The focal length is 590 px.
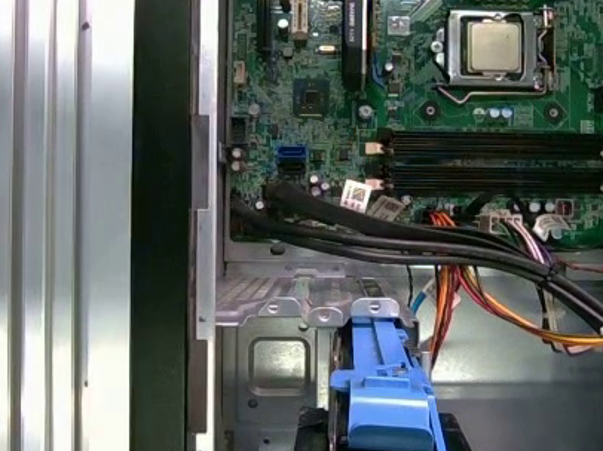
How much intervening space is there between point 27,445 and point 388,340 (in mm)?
302

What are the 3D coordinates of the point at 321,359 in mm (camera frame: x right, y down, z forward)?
(13, 83, 367)

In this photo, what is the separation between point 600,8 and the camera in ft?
1.114

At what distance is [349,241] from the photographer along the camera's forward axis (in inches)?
11.03

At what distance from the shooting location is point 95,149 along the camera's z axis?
376 mm

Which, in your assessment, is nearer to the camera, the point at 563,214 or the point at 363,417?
the point at 363,417

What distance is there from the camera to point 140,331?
0.197m

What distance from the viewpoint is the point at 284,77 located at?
1.143 feet

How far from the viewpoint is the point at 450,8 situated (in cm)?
34.2

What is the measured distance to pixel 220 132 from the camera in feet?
1.092

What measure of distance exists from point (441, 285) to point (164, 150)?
16.0cm

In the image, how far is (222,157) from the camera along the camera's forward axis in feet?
1.105

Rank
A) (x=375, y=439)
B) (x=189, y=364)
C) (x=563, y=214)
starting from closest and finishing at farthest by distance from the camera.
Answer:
(x=375, y=439) < (x=189, y=364) < (x=563, y=214)

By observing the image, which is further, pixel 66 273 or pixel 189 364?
pixel 66 273

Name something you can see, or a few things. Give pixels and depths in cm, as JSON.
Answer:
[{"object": "bare cage floor", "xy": [281, 361], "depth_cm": 36.7}]

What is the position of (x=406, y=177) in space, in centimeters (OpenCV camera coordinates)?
(6.2, -2.9, 34.3)

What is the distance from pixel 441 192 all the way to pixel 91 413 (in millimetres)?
257

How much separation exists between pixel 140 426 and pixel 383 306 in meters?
0.090
